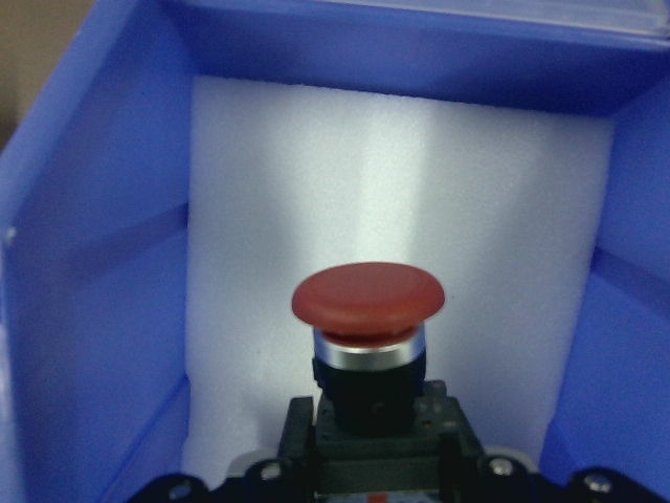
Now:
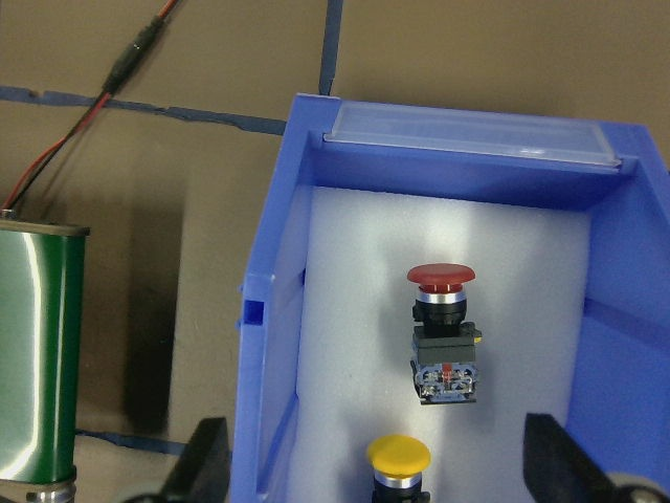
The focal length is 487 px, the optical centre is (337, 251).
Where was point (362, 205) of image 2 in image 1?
[269, 107]
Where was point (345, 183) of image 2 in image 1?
[240, 71]
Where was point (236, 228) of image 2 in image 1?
hidden
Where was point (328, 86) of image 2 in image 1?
out of view
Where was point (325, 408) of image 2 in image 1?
[225, 393]
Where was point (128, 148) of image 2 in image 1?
out of view
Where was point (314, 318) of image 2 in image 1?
[204, 273]
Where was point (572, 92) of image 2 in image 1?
out of view
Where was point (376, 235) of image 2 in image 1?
[290, 153]
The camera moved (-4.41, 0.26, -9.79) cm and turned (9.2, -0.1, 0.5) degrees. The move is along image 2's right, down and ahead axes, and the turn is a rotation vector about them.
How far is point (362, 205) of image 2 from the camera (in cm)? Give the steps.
Match in image 1: (269, 107)
Lens distortion: small
With the camera's turn undone = (269, 107) rotated by (-9.2, 0.1, -0.5) degrees = (271, 189)
Parallax in x = 271 - 362 = -91 px
Pixels from centre = 271 - 337 = -66 px
Depth = (focal length * move right - pixels from centre * move ahead) / parallax = (487 * (-4.41) - (-66) * (-9.79)) / (-91) = (-2147.67 - 646.14) / (-91) = -2793.81 / (-91) = 30.7 cm
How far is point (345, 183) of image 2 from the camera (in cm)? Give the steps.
Match in image 1: (240, 71)
Lens distortion: small
With the camera's turn undone = (240, 71) rotated by (-9.2, 0.1, -0.5) degrees = (244, 156)
Parallax in x = 244 - 345 = -101 px
Pixels from centre = 244 - 337 = -93 px
Depth = (focal length * move right - pixels from centre * move ahead) / parallax = (487 * (-4.41) - (-93) * (-9.79)) / (-101) = (-2147.67 - 910.47) / (-101) = -3058.14 / (-101) = 30.3 cm
